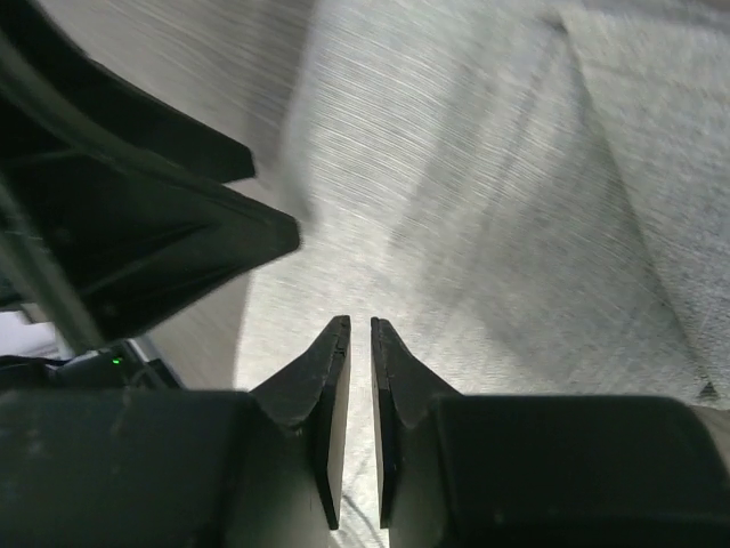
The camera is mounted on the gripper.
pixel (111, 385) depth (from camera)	43.9 cm
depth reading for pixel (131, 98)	18.6 cm
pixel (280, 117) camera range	22.0 cm
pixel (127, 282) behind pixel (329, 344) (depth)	3.4 cm
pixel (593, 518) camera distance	2.9 cm
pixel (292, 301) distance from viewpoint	24.8 cm
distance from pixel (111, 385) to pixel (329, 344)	41.8 cm
